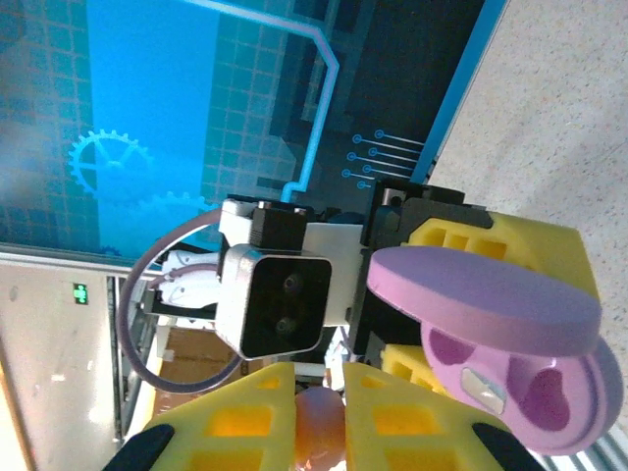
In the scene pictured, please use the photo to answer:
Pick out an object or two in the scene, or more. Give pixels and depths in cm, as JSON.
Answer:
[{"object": "pinkish earbud", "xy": [325, 424], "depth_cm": 8.4}, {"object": "open case", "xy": [519, 378], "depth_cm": 10.5}]

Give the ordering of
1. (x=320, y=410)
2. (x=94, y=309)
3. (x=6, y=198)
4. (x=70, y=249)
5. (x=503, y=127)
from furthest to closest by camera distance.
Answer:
1. (x=94, y=309)
2. (x=70, y=249)
3. (x=6, y=198)
4. (x=503, y=127)
5. (x=320, y=410)

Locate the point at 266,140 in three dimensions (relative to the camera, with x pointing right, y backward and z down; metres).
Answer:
(-0.092, -0.721, -0.185)

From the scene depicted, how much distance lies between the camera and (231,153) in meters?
0.727

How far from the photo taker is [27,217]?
2.447 ft

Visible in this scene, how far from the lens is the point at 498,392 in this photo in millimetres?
109

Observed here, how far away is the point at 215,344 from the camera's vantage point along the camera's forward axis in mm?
2149

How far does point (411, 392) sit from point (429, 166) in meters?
0.703

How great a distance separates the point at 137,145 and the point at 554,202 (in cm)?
66.4

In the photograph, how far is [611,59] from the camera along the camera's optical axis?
385 millimetres

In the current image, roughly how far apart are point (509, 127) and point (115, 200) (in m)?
0.700

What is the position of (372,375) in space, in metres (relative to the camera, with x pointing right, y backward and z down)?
(0.012, -0.081, 0.029)

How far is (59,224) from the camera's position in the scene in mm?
762

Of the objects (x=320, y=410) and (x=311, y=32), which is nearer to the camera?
(x=320, y=410)

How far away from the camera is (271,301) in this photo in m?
0.151

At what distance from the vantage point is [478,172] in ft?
1.858

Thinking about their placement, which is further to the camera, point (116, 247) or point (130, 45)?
point (116, 247)

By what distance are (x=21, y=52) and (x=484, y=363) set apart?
0.774 m
